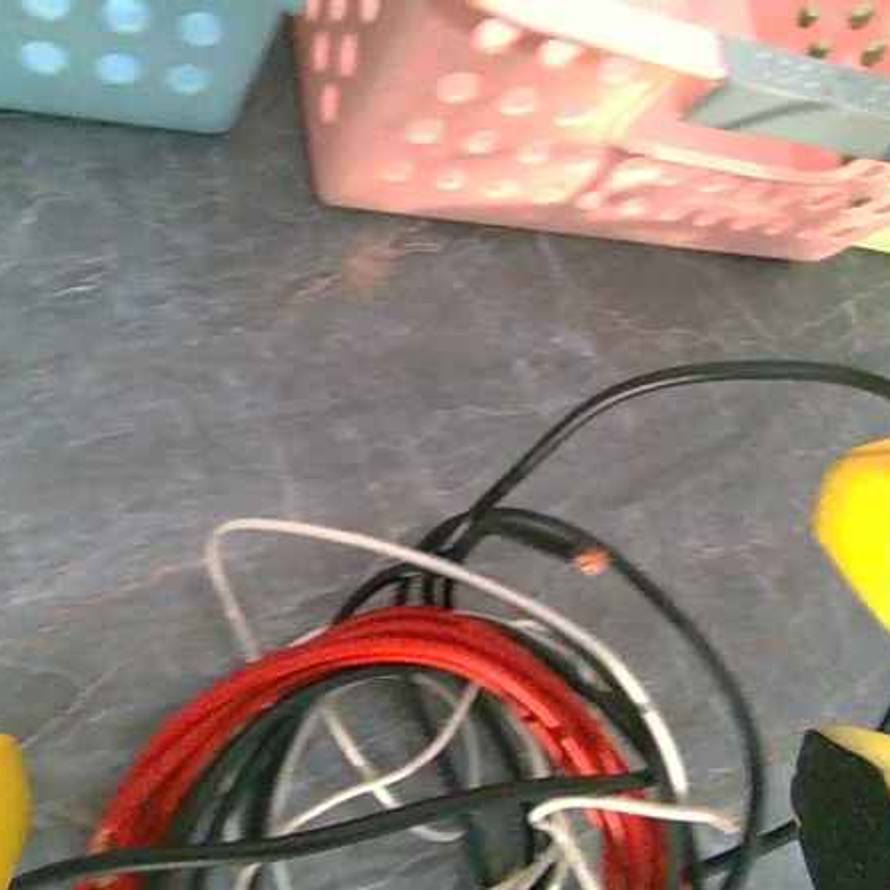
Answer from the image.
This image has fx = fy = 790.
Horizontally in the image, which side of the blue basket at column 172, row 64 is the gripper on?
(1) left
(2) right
(2)
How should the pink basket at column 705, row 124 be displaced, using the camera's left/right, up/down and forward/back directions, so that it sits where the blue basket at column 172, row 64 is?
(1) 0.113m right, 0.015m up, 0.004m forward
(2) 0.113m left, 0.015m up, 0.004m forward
(2)
